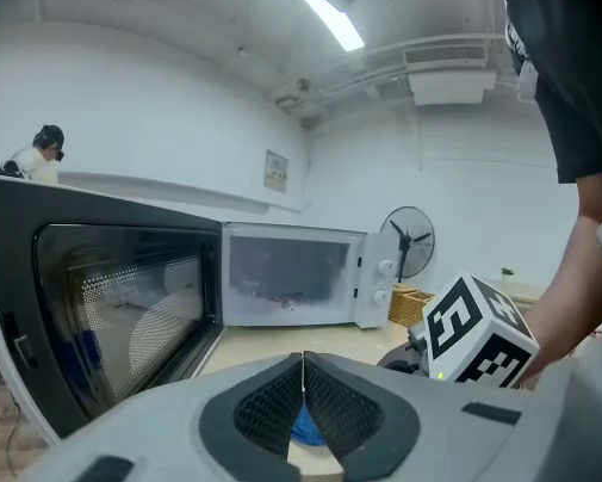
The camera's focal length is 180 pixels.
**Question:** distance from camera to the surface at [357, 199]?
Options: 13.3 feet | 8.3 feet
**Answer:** 8.3 feet

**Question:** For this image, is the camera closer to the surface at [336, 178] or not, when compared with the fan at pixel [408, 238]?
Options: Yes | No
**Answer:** No

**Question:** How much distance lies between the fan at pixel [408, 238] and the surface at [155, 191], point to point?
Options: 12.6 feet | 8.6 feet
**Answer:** 8.6 feet

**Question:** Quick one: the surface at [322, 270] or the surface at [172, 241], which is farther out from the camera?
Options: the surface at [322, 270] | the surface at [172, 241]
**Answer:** the surface at [322, 270]

